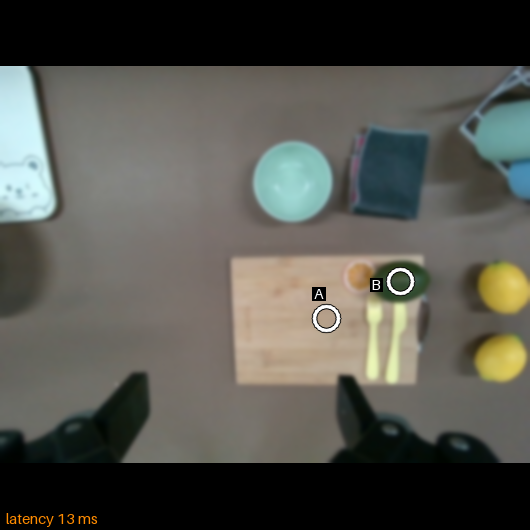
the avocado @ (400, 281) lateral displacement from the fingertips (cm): 22 to the right
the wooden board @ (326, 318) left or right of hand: right
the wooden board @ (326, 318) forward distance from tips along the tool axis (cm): 40
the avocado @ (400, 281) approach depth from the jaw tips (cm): 33
